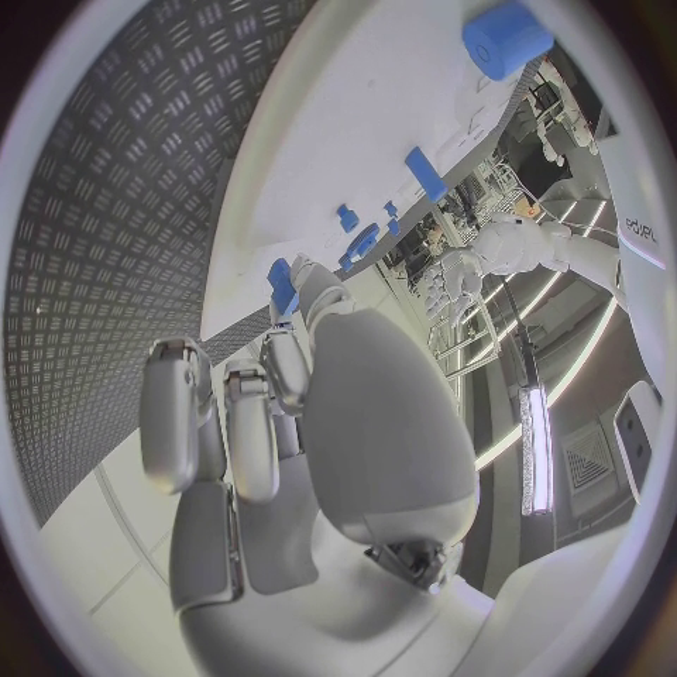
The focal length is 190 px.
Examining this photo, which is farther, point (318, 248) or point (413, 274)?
point (413, 274)

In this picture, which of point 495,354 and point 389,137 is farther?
point 495,354

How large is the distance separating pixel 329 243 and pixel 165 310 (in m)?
0.173

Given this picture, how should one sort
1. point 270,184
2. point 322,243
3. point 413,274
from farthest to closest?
point 413,274 → point 322,243 → point 270,184

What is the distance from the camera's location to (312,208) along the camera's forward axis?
0.342 feet

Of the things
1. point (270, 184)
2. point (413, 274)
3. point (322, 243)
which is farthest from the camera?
point (413, 274)

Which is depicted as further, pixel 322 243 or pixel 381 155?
pixel 322 243

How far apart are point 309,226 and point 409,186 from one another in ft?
0.573

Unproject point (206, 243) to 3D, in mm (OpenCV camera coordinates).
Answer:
(-71, -43, 89)

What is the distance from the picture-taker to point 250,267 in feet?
0.433

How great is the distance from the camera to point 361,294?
1.452m

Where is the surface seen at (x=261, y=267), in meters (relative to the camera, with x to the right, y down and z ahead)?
(-0.057, -0.047, 0.145)

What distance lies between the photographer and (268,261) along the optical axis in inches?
5.67

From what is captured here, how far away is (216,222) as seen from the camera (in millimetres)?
83

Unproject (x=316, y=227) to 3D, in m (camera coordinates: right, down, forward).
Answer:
(-0.012, -0.066, 0.131)

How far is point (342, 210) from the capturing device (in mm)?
128

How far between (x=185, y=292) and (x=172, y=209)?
5.9 cm

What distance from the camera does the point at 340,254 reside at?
0.291 m

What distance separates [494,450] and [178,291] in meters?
1.918

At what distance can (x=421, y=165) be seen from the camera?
0.119 metres

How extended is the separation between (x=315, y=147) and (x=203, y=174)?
0.156ft

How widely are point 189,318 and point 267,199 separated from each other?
10.8 cm

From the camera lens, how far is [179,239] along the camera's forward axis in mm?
71
